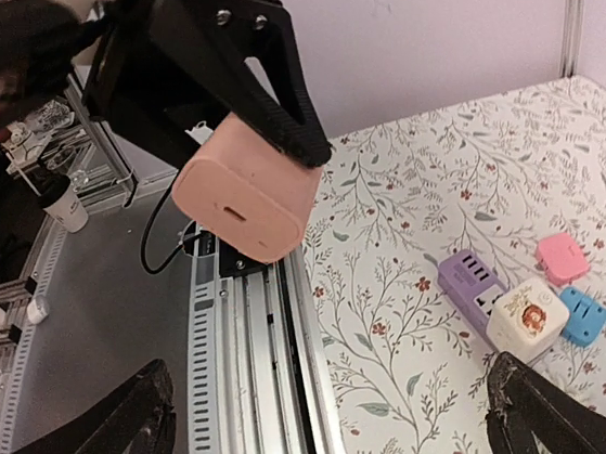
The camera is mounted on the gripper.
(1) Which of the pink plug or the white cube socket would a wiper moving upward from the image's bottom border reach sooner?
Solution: The white cube socket.
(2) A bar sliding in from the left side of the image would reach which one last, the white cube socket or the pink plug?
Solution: The white cube socket.
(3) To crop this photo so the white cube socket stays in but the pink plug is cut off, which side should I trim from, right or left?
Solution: Left.
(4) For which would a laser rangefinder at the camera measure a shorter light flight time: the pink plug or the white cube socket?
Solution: The pink plug.
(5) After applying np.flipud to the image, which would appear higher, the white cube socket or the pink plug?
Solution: The white cube socket.
